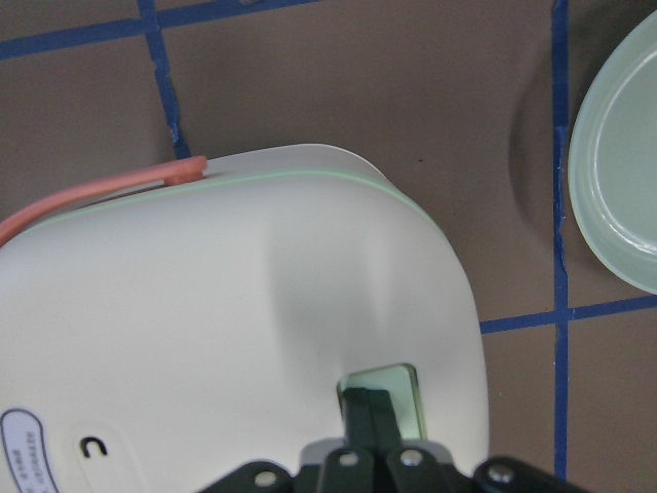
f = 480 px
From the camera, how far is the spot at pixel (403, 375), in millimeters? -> 156 mm
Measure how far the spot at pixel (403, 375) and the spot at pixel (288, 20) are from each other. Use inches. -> 8.9 in
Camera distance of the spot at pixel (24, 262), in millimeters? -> 151 mm
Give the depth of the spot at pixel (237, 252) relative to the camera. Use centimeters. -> 14.7 cm
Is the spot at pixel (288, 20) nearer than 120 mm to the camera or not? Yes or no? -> no
